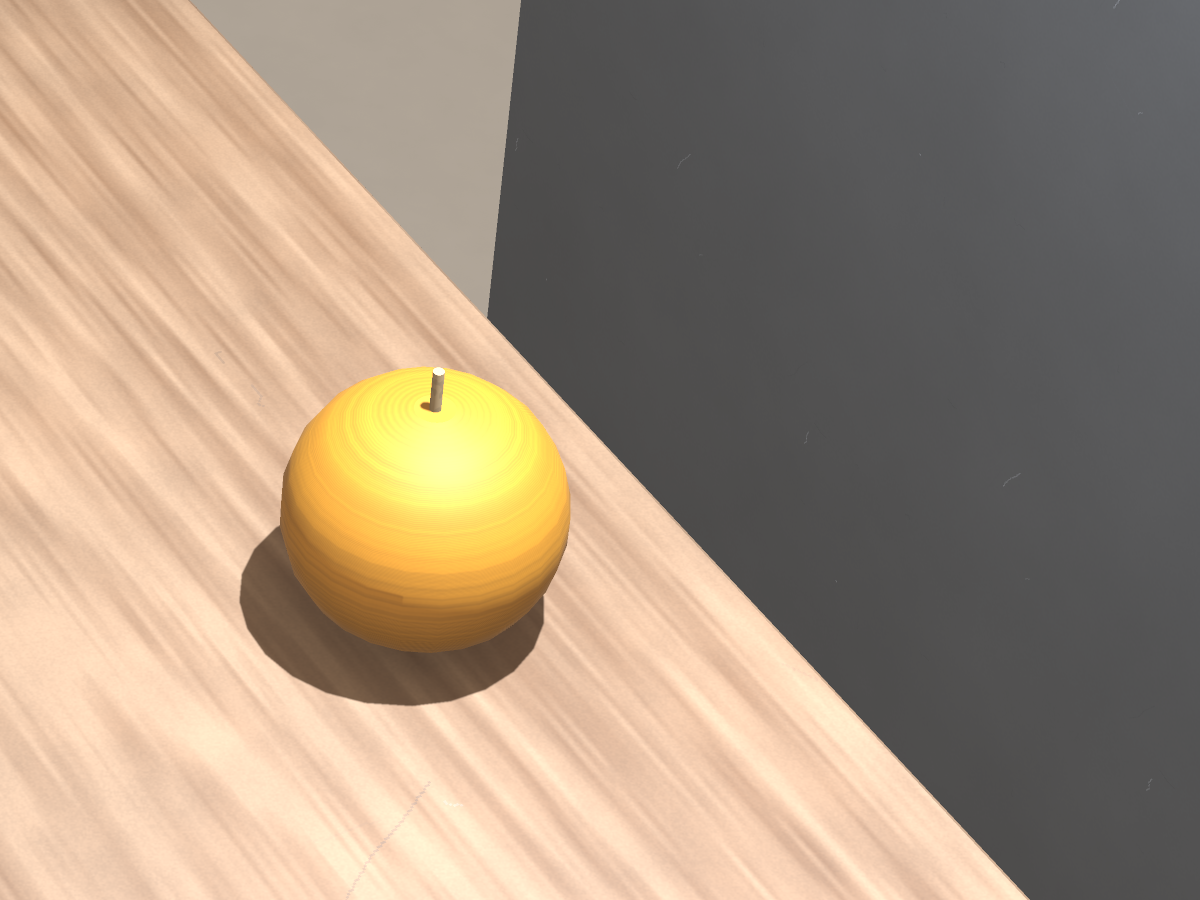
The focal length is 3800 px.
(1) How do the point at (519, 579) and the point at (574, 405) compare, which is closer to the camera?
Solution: the point at (519, 579)
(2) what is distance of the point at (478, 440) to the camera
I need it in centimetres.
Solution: roughly 78.3 cm
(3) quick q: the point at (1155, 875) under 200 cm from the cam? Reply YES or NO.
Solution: YES
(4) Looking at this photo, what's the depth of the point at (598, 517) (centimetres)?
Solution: roughly 85.2 cm
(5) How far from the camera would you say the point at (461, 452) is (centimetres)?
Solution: roughly 78.0 cm
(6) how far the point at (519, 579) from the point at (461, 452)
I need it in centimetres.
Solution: roughly 3.0 cm
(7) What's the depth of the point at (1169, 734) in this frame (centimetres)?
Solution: roughly 97.3 cm
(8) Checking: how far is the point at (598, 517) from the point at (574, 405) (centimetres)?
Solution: roughly 33.7 cm
